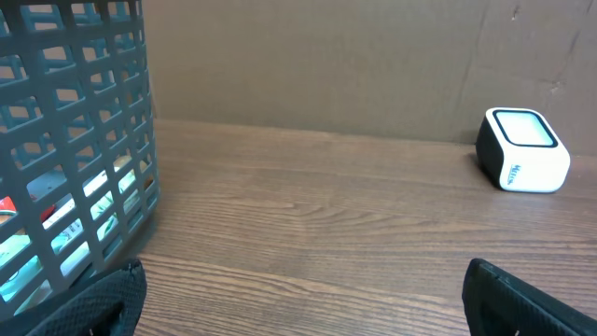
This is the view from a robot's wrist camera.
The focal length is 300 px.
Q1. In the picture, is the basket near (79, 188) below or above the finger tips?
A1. In the picture, the basket near (79, 188) is above the finger tips.

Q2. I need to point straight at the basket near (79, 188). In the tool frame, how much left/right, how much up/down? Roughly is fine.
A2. It's 16cm to the left and 3cm down in the gripper's frame.

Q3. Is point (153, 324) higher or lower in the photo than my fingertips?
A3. Point (153, 324) is lower in the photo.

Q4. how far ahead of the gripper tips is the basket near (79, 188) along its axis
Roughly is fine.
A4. Something like 11cm.

